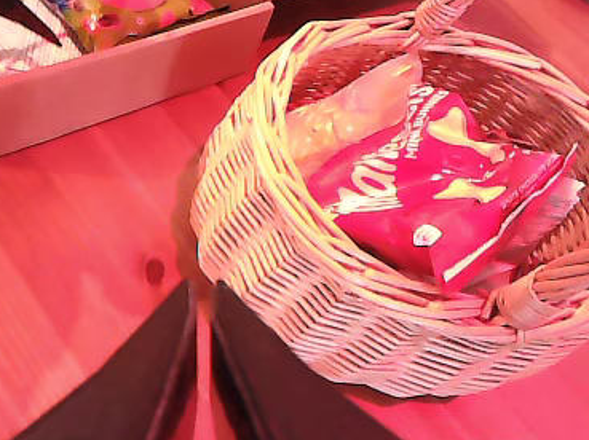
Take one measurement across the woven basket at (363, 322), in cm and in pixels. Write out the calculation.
Actual span ≈ 18.2 cm
Edges: (412, 13), (579, 343)
Span in the image = √((579 − 412)² + (343 − 13)²) = 370 px
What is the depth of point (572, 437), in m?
0.404
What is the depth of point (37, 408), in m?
0.353
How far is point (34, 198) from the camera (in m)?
0.420
